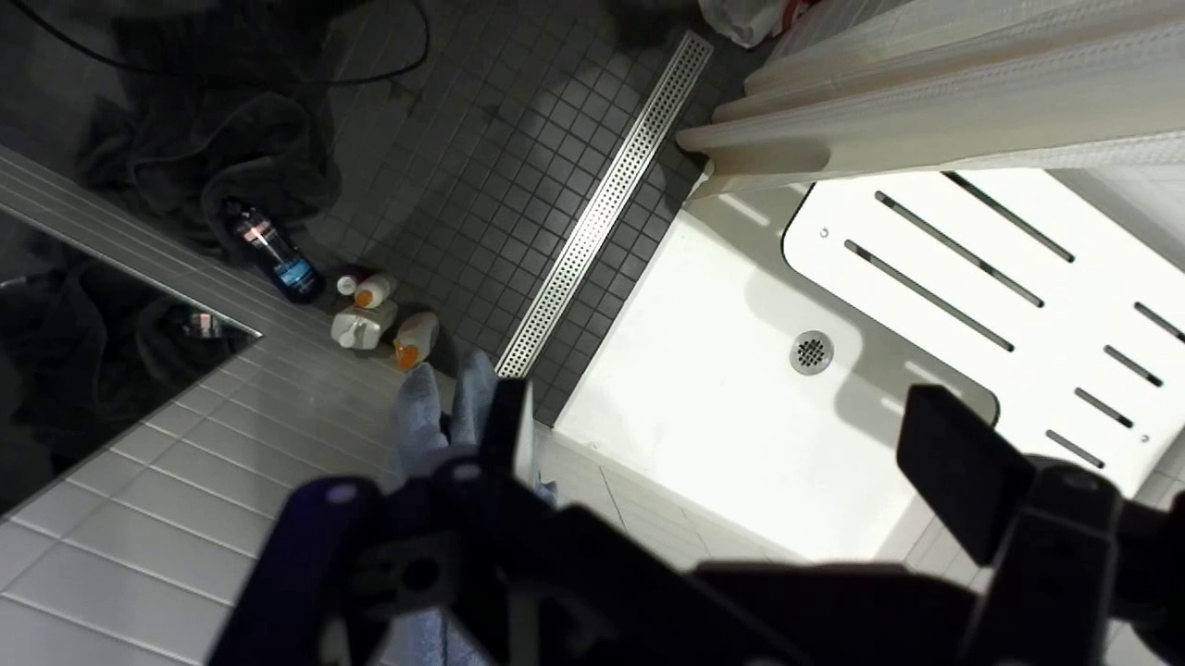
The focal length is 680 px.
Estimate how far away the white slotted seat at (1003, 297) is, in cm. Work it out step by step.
True span: about 34.6 cm
Endpoints: (953, 368), (1078, 195)
Apparent span = sqrt((1078 - 953)^2 + (368 - 195)^2) = 213 px
Distance from the camera = focal length * true span / apparent span = 680 * 34.6 / 213 = 110.5 cm
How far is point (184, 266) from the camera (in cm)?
129.8
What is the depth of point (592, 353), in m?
1.632
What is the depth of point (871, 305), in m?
1.127
